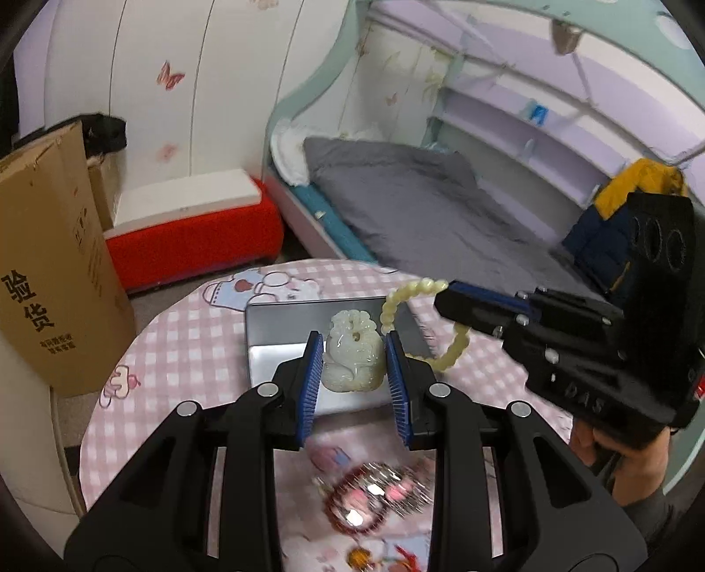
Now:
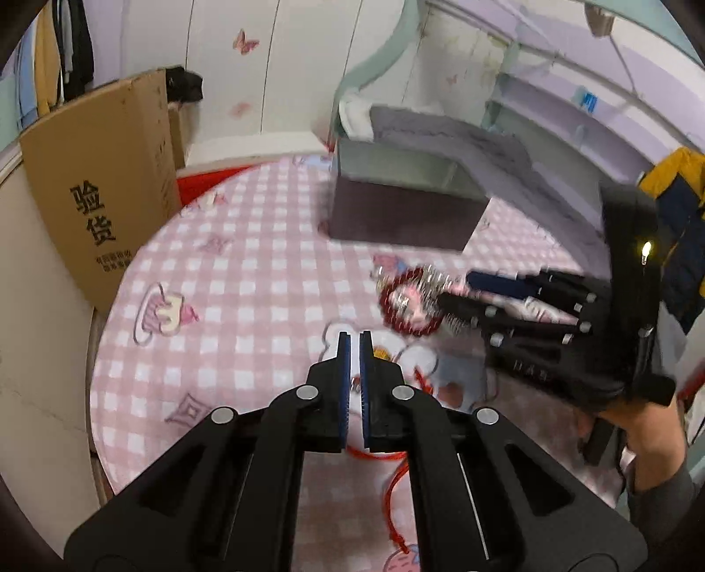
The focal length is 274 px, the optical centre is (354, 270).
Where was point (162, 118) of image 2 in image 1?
[80, 183]
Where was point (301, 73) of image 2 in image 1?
[230, 106]
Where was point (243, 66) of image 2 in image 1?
[168, 103]
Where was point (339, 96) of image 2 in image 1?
[270, 128]
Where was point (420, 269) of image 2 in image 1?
[358, 469]
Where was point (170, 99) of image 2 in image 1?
[89, 154]
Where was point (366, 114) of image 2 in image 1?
[300, 148]
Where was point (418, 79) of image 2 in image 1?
[356, 102]
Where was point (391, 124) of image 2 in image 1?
[327, 158]
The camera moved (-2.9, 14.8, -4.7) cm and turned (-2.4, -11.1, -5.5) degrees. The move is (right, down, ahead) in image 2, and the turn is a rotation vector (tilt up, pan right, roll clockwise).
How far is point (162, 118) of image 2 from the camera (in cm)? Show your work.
Same point in image 1: (80, 183)
Lens distortion: too large to triangulate
Depth ≈ 58.7 cm
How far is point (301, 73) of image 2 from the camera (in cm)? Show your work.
Same point in image 1: (230, 106)
Lens distortion: too large to triangulate
Depth ≈ 105.0 cm
